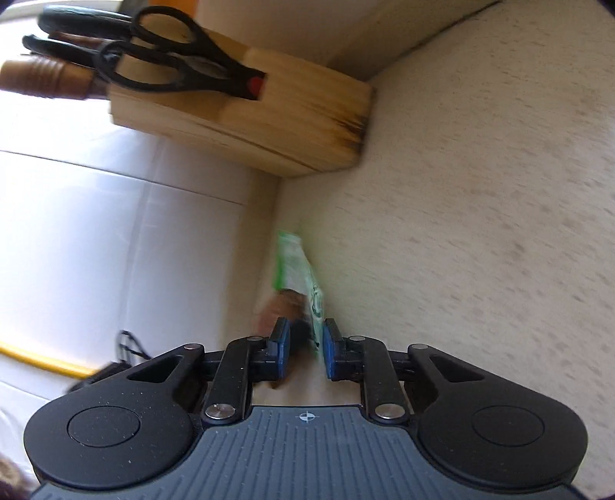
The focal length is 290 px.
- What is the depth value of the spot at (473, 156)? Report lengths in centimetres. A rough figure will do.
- Its depth is about 13 centimetres.
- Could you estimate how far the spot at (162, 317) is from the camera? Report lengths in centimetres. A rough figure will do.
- 32 centimetres or so.
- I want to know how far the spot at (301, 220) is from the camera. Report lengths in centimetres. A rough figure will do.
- 31 centimetres or so.
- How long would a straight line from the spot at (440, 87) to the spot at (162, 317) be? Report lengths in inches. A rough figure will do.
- 15 inches or so.
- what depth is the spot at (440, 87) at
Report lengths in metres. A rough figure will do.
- Roughly 0.16 metres.
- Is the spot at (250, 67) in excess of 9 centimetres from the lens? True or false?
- True.
